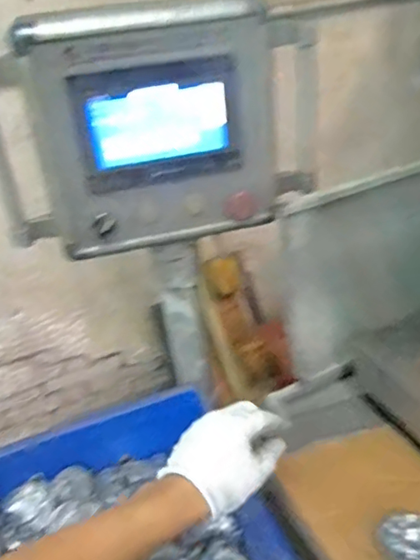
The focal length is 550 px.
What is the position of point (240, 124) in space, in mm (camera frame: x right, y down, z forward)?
(39, -197, 685)

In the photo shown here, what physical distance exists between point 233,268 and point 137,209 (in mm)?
878

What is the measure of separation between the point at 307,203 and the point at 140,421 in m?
0.428

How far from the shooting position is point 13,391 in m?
1.663

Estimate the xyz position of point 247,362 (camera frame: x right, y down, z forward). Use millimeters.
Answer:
(109, 233, 1585)

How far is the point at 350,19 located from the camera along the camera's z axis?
58.85 inches

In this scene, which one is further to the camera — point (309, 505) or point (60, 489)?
point (60, 489)

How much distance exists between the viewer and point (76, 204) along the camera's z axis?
0.688m

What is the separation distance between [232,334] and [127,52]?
1105 millimetres

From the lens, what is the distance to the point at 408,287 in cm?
86.3

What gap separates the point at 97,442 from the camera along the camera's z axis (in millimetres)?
841

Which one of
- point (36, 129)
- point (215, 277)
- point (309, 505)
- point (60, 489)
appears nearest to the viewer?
point (309, 505)

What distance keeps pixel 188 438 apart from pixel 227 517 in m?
0.328

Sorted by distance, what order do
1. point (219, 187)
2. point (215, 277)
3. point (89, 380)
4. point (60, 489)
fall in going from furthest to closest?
point (89, 380)
point (215, 277)
point (60, 489)
point (219, 187)

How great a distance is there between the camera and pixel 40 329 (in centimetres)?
158.3

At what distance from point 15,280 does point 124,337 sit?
396mm

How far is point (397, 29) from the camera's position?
1.550 meters

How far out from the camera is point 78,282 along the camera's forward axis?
1.525 meters

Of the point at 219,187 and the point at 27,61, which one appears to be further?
the point at 219,187

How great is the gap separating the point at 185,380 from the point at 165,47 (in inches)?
19.86

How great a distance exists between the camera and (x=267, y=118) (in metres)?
0.702

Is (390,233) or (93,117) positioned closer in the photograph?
(93,117)

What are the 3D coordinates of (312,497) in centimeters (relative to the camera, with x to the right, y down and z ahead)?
(10.8, 22.9, 59.7)
